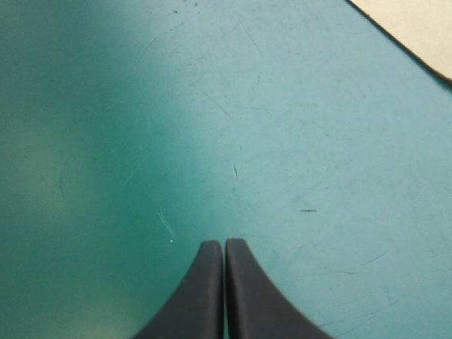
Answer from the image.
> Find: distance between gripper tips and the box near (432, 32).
234 millimeters
